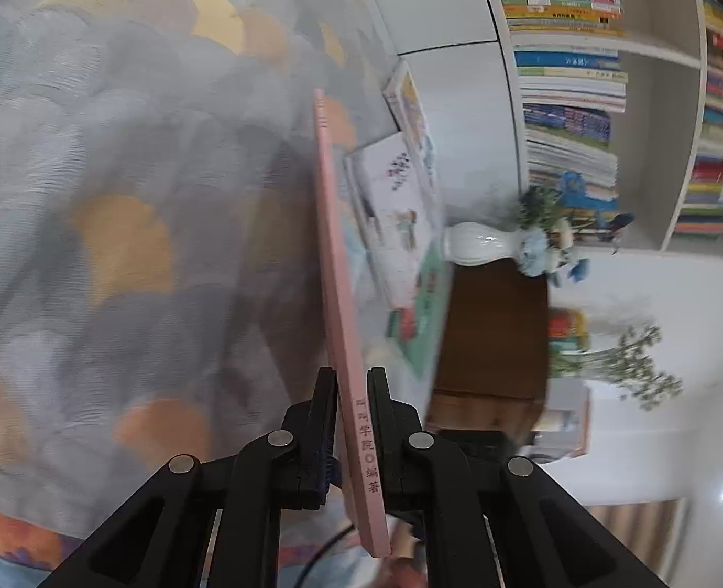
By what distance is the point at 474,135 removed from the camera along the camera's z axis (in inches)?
20.14

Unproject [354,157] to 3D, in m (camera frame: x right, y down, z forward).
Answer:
(-0.006, -0.127, 0.283)

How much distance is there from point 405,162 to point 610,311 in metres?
0.818

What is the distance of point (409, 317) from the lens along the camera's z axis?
0.440 m

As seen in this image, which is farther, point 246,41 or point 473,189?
point 473,189

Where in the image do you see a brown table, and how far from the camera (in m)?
[491, 332], 0.635 m

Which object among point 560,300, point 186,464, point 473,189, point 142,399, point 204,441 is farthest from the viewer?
point 560,300

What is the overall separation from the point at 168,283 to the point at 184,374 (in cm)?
4.5

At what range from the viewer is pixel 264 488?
0.201ft

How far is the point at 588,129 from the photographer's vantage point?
457mm

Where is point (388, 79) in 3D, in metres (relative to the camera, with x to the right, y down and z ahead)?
(0.039, -0.291, 0.368)

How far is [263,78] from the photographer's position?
0.550ft

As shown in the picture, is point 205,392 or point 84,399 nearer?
point 84,399

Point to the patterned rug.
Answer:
(119,180)

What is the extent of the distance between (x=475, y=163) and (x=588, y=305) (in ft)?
1.897

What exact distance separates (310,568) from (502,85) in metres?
0.700

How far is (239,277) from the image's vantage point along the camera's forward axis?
0.170 metres

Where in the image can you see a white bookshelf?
[657, 51]

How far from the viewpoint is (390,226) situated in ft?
1.197

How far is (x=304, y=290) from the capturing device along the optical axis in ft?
0.742
